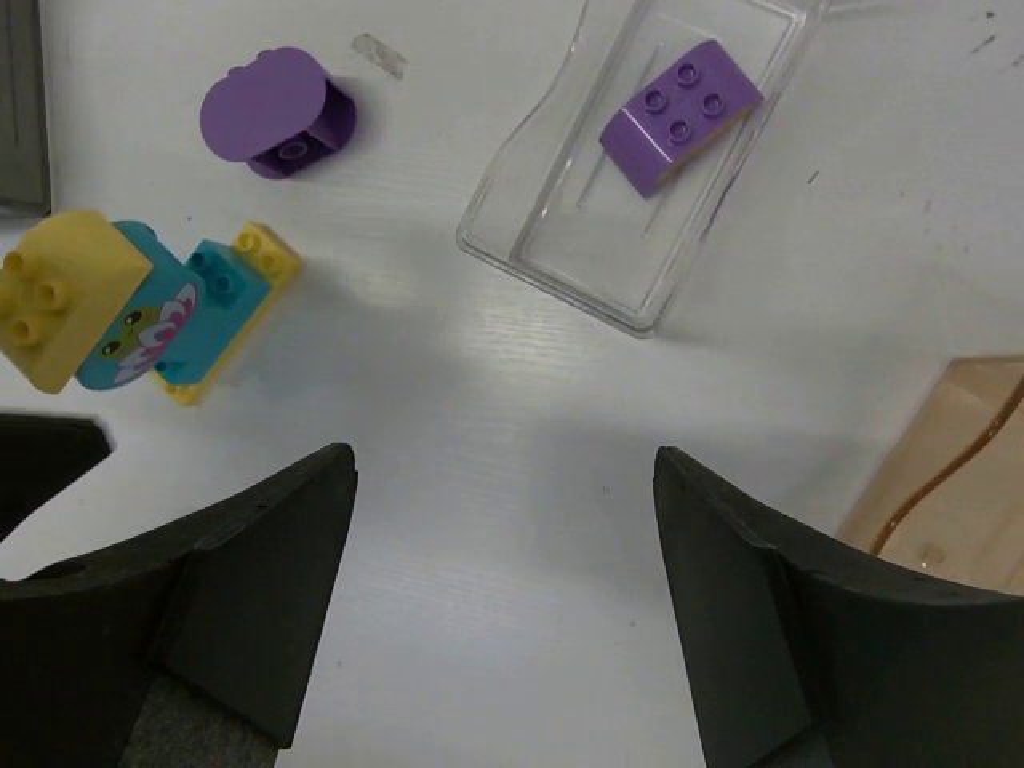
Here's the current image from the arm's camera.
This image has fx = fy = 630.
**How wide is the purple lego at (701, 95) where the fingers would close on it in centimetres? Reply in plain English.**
About 3.3 cm, judging by the image.

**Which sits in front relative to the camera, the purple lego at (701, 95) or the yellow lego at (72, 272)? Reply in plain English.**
The yellow lego is in front.

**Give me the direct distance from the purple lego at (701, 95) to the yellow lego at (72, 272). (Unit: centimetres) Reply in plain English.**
Around 23.9 cm, point to point.

